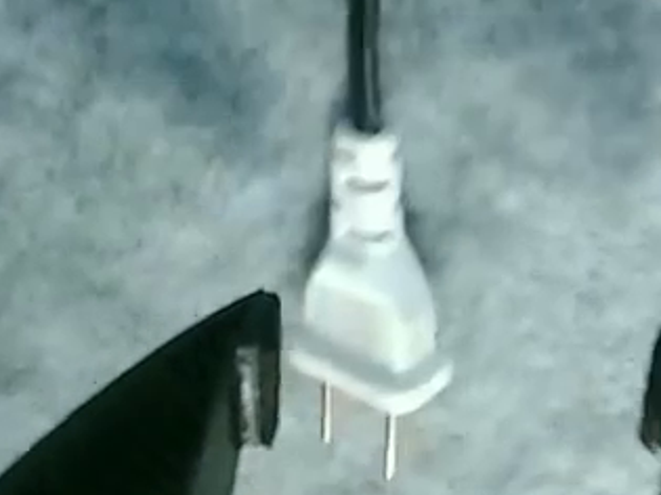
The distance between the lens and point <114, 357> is 159 mm.
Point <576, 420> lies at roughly 161 mm from the camera.
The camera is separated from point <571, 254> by 143 mm.
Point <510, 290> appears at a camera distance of 147 mm.
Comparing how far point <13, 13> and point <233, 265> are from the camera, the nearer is point <13, 13>.
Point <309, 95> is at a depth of 130 mm.
